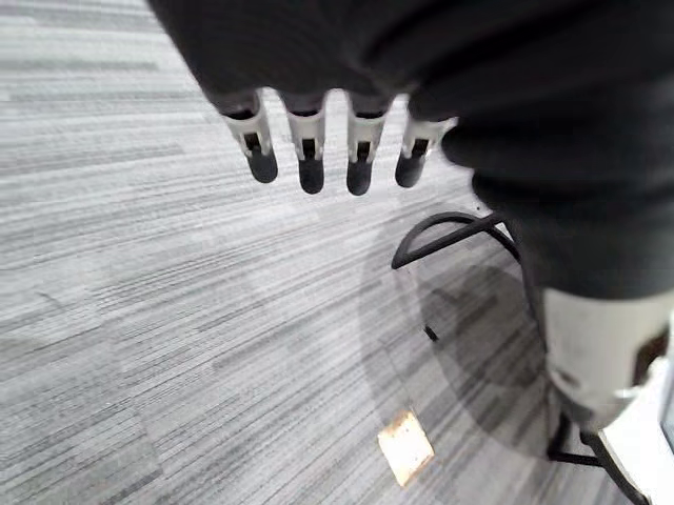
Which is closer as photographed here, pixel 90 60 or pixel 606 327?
pixel 606 327

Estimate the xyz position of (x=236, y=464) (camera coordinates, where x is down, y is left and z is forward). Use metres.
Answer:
(0.301, 0.164, 0.474)

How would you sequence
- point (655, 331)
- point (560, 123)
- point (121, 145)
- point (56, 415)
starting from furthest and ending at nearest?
point (121, 145) > point (56, 415) > point (655, 331) > point (560, 123)

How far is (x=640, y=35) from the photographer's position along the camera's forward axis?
0.140ft

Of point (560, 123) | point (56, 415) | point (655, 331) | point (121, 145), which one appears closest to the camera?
point (560, 123)

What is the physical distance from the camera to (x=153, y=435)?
1.425 ft

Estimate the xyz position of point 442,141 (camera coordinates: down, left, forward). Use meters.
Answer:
(-0.033, -0.026, 0.087)

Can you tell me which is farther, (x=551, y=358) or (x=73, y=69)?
(x=73, y=69)

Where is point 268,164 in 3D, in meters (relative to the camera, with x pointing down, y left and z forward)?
(-0.043, 0.035, 0.141)

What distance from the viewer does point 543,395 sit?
948 millimetres

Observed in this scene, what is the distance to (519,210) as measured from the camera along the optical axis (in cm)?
7.9

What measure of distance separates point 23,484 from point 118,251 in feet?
0.990

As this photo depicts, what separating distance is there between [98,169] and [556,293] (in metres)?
0.632

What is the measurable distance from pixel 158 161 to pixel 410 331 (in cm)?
61.9

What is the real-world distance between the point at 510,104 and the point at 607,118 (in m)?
0.015

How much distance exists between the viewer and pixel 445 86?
0.210ft

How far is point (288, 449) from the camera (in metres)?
0.519

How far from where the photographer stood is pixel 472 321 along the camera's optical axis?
2.896 feet

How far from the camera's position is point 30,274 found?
0.420 metres

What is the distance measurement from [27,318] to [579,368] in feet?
1.879

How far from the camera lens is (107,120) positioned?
53.8cm

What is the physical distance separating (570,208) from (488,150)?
0.021 m

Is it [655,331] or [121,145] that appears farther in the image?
[121,145]
